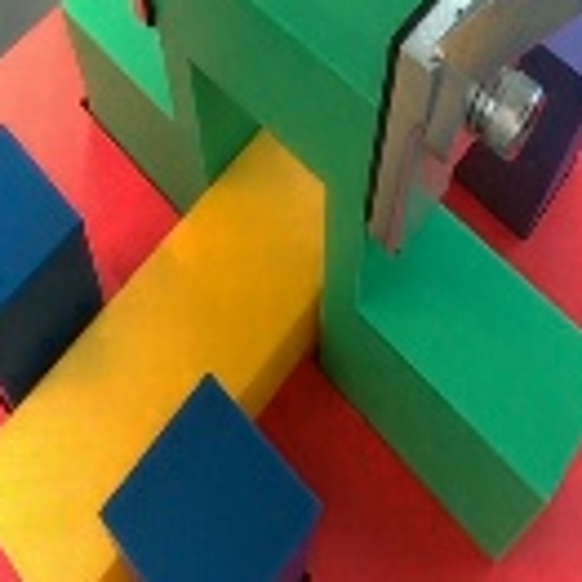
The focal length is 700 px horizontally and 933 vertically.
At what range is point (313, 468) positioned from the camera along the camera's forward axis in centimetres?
19.2

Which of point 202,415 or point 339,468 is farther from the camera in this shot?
point 339,468

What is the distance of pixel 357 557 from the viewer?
7.28 inches

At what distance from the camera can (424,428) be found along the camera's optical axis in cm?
17.3

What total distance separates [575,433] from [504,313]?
24mm

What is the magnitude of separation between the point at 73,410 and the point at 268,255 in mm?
57

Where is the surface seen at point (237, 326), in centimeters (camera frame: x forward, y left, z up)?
(17.5, 1.4, -0.6)

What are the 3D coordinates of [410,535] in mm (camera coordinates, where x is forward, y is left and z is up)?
(188, -31, -48)

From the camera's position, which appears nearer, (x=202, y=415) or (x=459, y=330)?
(x=202, y=415)

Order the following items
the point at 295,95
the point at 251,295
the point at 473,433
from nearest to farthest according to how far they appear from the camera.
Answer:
the point at 295,95, the point at 473,433, the point at 251,295

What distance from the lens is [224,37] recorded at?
0.460 feet

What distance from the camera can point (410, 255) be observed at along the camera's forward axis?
0.557 feet

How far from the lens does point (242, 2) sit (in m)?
0.129

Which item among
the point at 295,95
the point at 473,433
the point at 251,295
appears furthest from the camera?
the point at 251,295

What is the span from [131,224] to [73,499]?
0.078 metres

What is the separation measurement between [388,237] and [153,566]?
0.208 ft

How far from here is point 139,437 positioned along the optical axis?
0.163 metres

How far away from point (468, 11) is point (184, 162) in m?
0.104

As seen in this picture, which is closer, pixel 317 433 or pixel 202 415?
pixel 202 415

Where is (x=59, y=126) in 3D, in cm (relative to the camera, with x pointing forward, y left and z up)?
(22.6, 7.8, 4.2)

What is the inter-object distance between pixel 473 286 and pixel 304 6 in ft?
0.228

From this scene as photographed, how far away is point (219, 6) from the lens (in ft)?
0.444

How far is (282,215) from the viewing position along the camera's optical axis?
7.36 inches
